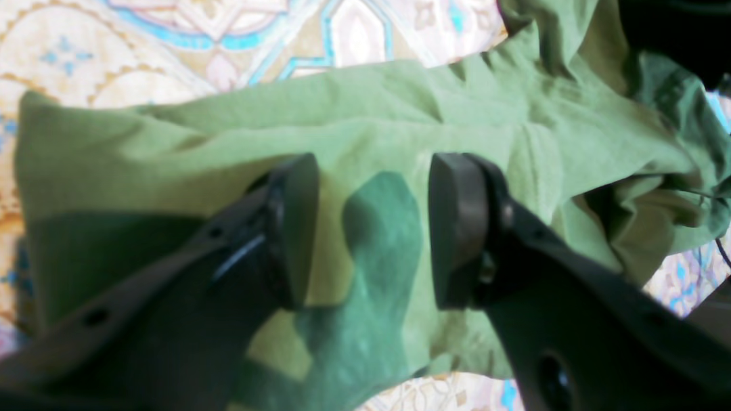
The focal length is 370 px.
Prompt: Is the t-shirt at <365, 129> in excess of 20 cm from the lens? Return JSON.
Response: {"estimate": false}

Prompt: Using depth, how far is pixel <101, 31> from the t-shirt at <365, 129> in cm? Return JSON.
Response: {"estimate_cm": 8.8}

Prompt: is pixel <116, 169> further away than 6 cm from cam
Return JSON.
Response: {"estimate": true}

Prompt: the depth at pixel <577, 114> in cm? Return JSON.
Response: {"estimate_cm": 19.8}

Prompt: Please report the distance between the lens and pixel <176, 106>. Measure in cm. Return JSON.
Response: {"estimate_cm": 12.4}

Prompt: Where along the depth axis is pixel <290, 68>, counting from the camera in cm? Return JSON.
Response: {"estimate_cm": 14.5}

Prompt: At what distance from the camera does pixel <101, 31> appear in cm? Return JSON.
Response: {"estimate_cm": 11.6}

